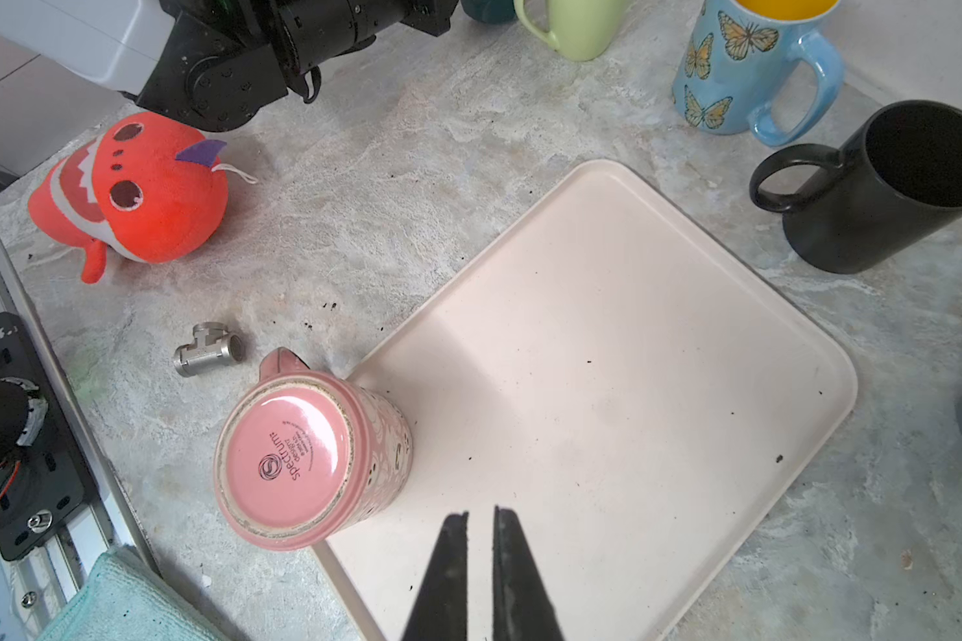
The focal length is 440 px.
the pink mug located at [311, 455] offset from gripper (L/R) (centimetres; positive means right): -8.7
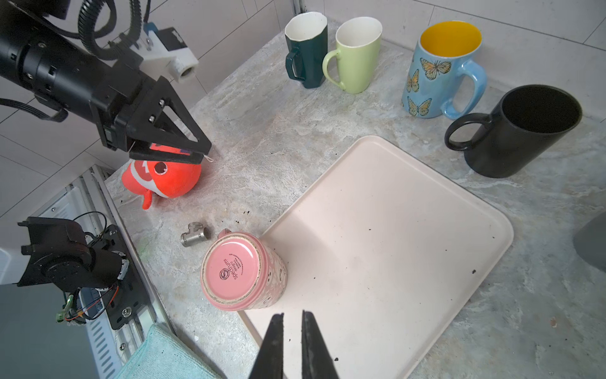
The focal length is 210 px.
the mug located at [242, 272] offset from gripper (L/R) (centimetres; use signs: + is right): -5.5
